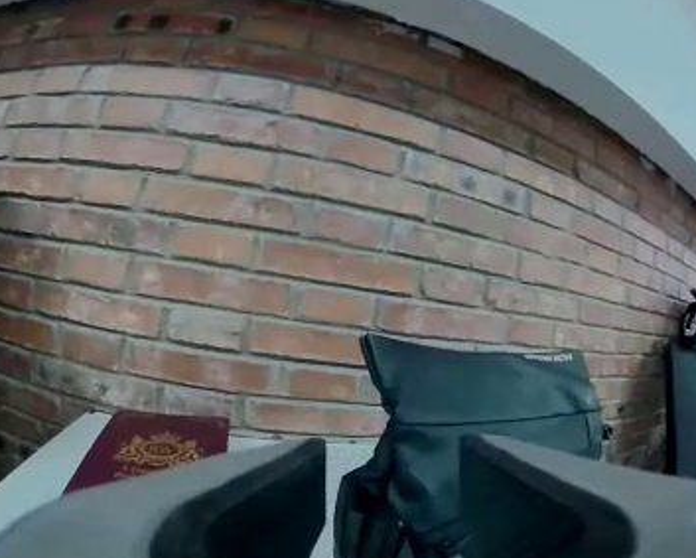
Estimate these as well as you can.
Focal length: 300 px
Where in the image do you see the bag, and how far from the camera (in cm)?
(476, 389), 20.7 centimetres

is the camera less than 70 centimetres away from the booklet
yes

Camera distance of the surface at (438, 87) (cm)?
43.7

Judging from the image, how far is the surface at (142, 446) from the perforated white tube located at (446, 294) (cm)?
not found

